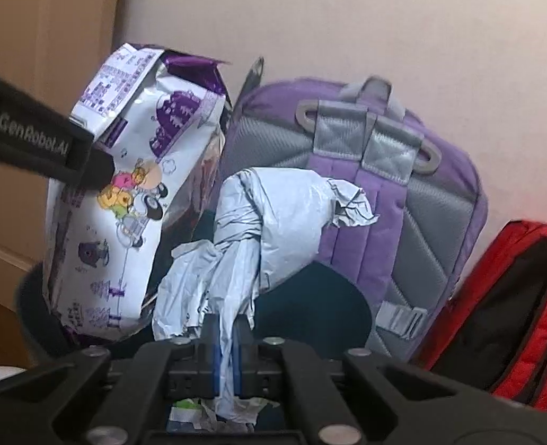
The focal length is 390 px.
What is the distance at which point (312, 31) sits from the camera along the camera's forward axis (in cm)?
53.0

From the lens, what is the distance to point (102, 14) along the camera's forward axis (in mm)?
549

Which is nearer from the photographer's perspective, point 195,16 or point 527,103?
point 527,103

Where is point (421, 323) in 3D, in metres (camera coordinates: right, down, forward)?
(0.178, 0.118, 0.436)

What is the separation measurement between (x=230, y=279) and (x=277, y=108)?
1.000 feet

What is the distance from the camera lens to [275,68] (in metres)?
0.576

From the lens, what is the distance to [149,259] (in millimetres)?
199

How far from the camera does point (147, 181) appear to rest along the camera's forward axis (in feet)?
0.643

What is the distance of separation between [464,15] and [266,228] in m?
0.469

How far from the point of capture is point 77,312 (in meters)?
0.187

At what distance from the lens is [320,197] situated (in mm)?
169

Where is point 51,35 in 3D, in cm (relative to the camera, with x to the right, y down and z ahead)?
(-39.0, -34.4, 57.4)

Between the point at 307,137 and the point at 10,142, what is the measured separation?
0.353m

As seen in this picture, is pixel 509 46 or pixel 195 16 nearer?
pixel 509 46

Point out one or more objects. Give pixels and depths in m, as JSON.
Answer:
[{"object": "crumpled grey plastic wrapper", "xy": [271, 225], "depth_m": 0.159}, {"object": "dark bin", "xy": [345, 310], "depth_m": 0.338}, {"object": "snack bag", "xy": [128, 241], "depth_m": 0.191}, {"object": "purple backpack", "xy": [393, 199], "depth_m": 0.370}]

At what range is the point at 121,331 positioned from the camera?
7.81 inches

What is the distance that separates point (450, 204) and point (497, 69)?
232 mm

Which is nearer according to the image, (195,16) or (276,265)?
(276,265)
